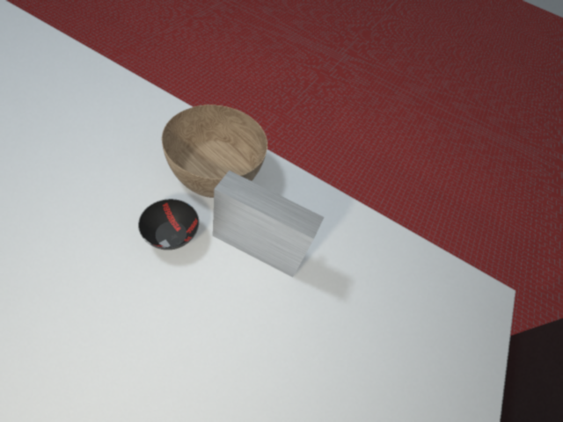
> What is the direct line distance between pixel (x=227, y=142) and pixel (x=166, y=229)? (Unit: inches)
8.4 inches
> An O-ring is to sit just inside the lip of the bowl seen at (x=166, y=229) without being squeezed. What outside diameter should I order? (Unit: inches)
3.3 inches
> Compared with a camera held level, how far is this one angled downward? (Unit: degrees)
54°
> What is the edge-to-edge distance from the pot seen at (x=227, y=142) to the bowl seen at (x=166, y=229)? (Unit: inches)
1.1 inches
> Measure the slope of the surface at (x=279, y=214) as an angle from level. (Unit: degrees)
0°
